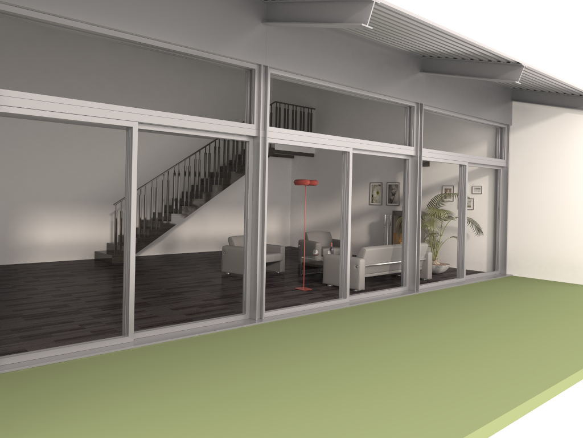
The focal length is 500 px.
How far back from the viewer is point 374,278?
31.5 feet

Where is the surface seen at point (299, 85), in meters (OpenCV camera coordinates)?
(0.23, -3.42, 15.23)

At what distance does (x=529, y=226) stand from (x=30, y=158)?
33.9ft

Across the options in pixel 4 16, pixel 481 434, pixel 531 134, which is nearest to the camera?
pixel 481 434

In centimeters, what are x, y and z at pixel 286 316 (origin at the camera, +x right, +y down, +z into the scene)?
(-7, 145, 625)

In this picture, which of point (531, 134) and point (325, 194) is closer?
point (531, 134)

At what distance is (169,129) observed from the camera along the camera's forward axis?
537cm

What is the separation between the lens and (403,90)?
7.88 meters

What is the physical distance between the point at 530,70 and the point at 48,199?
9.55 meters

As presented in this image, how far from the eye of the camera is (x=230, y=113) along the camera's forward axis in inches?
595

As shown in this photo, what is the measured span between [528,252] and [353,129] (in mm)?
5504

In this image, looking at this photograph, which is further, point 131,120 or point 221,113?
point 221,113

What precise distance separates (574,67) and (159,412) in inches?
375

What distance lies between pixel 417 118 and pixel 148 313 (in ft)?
16.7

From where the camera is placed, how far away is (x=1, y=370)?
13.6ft

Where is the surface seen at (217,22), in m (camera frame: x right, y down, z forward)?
(-0.82, -1.96, 5.59)

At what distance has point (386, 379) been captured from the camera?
13.8 feet

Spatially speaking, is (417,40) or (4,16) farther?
(417,40)

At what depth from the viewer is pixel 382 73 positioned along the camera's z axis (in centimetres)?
753

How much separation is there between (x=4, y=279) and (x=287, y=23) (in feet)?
21.6

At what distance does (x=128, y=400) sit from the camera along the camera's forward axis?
3663mm

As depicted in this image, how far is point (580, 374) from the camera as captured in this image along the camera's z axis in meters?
4.55

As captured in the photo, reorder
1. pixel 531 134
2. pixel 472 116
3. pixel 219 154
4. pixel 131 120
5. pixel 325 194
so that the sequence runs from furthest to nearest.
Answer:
pixel 325 194
pixel 219 154
pixel 531 134
pixel 472 116
pixel 131 120
